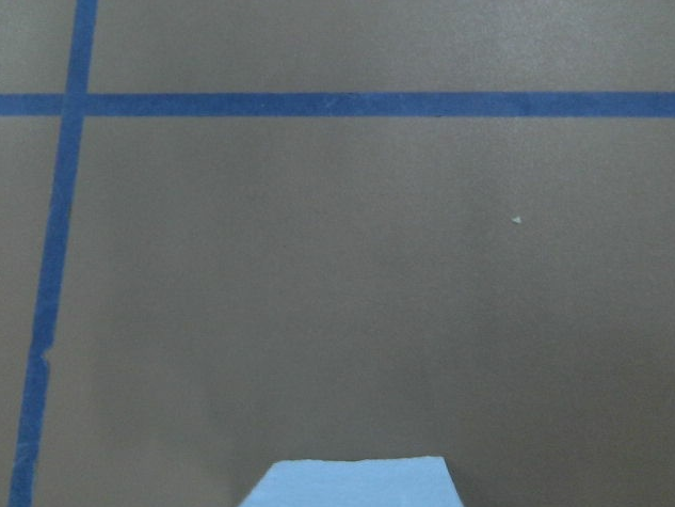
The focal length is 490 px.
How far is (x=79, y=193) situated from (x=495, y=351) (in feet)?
0.57

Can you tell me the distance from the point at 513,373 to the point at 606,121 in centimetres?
10.0

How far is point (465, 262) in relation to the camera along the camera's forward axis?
0.18 metres

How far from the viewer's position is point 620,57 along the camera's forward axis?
0.610ft

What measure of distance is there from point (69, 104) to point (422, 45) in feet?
0.49

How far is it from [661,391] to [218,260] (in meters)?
0.17

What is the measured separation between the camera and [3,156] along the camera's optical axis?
208mm

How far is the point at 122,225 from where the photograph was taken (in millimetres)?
198

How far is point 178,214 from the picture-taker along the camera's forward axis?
0.20 meters

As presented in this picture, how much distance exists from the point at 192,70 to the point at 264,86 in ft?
0.11

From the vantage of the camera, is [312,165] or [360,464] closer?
[360,464]

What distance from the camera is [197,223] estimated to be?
0.638 ft

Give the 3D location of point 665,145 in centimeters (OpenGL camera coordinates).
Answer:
(12.0, 4.0, -18.0)

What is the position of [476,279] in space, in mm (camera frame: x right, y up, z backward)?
(51, -9, -180)

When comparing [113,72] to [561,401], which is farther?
[113,72]

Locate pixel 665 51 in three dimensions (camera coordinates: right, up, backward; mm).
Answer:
(124, 76, -185)

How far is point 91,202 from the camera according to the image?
0.658 feet

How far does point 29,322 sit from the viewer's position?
19.6cm

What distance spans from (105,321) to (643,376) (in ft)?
0.65

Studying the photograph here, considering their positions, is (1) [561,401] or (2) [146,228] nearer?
(1) [561,401]

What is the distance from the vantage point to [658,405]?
0.17 m
